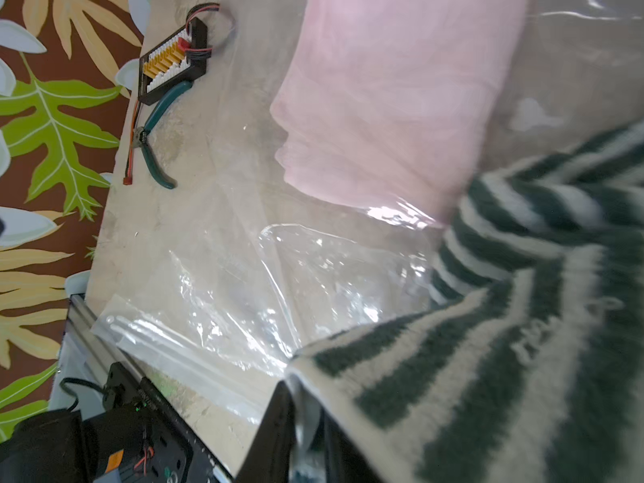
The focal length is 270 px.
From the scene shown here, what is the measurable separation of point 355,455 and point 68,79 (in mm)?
615

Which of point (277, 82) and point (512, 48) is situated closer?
point (512, 48)

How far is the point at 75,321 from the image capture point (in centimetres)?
47.3

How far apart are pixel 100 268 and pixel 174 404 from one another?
275 millimetres

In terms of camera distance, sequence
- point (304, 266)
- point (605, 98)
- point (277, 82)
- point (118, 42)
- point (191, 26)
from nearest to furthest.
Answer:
point (605, 98) < point (304, 266) < point (277, 82) < point (191, 26) < point (118, 42)

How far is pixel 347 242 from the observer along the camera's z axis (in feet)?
0.789

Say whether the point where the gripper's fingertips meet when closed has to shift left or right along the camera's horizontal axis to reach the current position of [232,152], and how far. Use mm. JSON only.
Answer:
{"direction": "left", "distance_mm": 101}

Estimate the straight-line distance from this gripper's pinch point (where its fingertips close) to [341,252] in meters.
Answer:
0.155

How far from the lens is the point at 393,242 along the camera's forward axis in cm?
22.2

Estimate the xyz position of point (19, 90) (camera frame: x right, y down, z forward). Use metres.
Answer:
(-0.448, -0.209, 0.368)

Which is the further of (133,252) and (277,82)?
(133,252)

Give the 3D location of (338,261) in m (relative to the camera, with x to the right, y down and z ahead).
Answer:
(0.014, 0.016, 0.243)

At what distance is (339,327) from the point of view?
0.782 ft

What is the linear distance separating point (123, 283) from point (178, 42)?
33.7cm

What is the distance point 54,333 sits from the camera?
1.582 ft

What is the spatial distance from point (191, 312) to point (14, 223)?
355mm

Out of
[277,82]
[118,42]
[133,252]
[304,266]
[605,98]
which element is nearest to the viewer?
[605,98]

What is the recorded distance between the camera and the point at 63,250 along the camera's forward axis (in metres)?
0.459

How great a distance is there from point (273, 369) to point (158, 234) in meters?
0.251

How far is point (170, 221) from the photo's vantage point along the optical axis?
36.1 centimetres

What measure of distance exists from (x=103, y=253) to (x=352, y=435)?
54.6 centimetres

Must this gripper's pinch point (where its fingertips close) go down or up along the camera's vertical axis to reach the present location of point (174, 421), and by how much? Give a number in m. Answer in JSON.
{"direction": "down", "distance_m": 0.159}

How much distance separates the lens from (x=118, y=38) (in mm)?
449

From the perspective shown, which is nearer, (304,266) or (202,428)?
(304,266)

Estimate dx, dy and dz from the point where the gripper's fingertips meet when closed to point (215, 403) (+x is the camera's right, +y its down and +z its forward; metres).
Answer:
(-0.116, 0.121, 0.205)

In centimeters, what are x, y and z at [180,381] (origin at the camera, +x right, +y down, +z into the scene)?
(-18.0, 16.4, 33.0)

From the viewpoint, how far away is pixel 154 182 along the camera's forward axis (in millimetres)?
388
